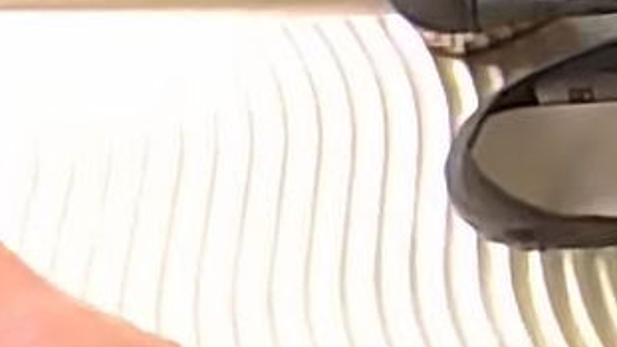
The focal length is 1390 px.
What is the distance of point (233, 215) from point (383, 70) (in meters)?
0.101

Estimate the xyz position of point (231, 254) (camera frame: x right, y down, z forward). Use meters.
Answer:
(-0.030, 0.032, 0.560)

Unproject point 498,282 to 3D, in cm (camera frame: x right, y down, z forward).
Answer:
(7.6, 4.4, 55.7)

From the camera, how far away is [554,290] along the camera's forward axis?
562 millimetres

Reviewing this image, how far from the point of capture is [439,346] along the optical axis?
1.799ft

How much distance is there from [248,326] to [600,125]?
0.520 feet

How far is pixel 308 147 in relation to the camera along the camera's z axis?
59.0cm

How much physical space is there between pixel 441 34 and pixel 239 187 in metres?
0.112

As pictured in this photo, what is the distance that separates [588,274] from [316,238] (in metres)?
0.112

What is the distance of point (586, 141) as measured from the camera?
545 millimetres

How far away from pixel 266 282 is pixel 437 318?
0.069 meters

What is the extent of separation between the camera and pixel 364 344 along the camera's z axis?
21.63 inches

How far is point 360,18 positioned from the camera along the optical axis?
621mm

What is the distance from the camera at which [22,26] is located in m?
0.601

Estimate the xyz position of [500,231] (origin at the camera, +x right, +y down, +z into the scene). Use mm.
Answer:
(74, 22, 532)

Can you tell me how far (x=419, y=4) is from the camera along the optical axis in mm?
578

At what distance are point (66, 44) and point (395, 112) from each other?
14.3 centimetres

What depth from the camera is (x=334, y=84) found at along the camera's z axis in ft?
1.981
